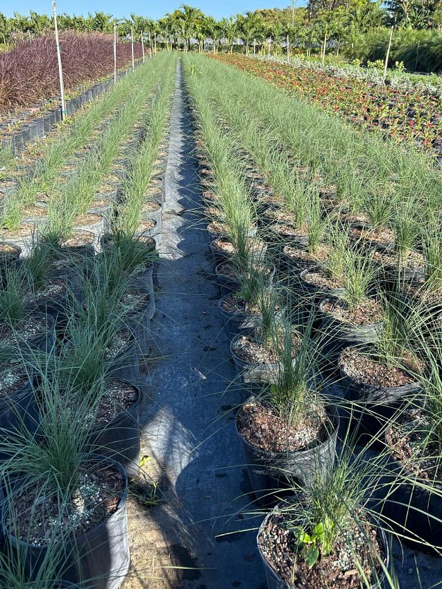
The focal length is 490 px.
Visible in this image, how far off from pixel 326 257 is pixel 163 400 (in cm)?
130

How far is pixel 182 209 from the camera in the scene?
4.99 m

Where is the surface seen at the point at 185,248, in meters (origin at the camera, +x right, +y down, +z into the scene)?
(-0.31, -0.40, 4.25)

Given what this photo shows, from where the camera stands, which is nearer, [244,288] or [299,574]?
[299,574]

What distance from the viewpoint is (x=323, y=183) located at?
3994mm

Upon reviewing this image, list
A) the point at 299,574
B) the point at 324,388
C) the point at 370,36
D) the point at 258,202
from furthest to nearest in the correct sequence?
1. the point at 370,36
2. the point at 258,202
3. the point at 324,388
4. the point at 299,574

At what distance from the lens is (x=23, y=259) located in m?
2.86

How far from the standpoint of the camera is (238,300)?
2.76 m

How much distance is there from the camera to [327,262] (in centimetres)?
285

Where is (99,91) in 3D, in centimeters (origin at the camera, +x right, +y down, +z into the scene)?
(-322, -538, 1291)

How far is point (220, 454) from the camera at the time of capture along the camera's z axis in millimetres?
2199

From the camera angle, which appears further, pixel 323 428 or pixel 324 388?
pixel 324 388

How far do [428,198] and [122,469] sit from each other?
254 centimetres

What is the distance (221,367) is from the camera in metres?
2.76

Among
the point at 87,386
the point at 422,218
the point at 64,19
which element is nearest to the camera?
the point at 87,386

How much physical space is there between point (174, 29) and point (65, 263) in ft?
144

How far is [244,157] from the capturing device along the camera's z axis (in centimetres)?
487

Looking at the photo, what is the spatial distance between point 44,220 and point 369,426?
9.05ft

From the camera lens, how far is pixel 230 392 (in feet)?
8.44

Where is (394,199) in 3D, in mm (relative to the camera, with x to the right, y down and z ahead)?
(1093, -599, 3016)

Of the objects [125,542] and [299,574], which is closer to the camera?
[299,574]

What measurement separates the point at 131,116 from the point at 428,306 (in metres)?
5.52

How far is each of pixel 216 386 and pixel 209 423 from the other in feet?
0.94
